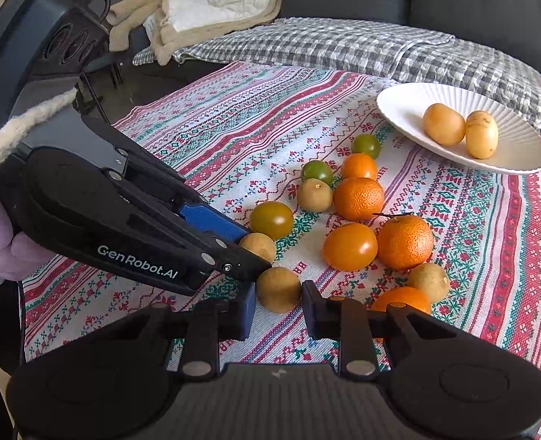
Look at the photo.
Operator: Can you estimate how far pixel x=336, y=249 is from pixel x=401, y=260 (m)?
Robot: I get 0.041 m.
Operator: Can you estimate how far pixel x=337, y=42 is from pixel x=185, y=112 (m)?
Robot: I get 0.322 m.
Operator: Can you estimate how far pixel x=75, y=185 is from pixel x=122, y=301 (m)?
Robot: I get 0.121 m.
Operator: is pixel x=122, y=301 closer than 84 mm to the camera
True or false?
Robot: false
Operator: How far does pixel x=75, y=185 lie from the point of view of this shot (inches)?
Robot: About 3.3 in.
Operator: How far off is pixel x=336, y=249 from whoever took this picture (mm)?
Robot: It's 168 mm away.
